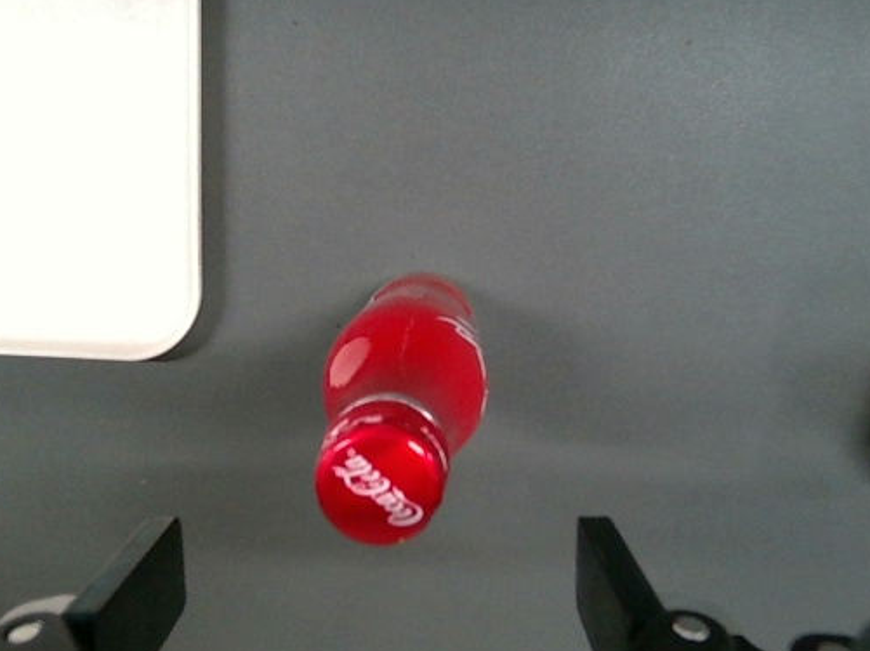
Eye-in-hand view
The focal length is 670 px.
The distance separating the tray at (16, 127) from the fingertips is 11 in.
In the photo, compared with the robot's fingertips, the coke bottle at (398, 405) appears higher.
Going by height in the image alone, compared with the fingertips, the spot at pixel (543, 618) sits lower.
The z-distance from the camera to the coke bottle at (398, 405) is 6 in.
